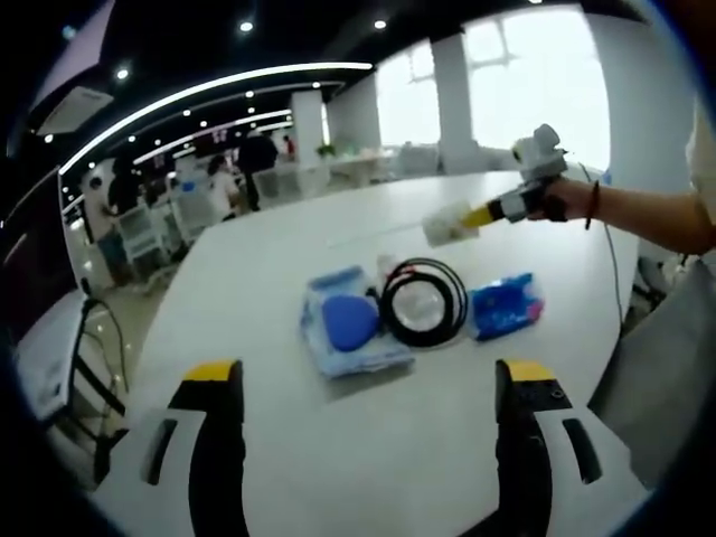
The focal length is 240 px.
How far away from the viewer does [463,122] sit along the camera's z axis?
2.455 m

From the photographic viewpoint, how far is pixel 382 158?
9.956 ft

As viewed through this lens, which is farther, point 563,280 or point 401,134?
point 401,134

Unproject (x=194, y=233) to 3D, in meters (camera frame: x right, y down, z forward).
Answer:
(-1.943, -0.328, 2.140)

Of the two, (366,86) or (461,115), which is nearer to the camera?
(461,115)

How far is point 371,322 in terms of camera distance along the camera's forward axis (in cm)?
30.6

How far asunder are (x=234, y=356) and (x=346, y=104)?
618.5 cm

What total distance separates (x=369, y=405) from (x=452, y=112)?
3339 mm

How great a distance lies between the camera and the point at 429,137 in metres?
3.195

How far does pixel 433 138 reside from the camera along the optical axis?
10.253 ft

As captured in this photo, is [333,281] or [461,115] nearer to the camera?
[333,281]

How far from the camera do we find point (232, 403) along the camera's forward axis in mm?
67

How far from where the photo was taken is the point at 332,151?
336.5 centimetres

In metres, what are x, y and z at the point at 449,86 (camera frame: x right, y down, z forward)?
(1.084, -2.321, 2.366)

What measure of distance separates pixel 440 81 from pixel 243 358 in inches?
141.13

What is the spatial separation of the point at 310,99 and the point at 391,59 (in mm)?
2361

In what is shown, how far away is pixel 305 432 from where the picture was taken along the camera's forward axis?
18.3cm
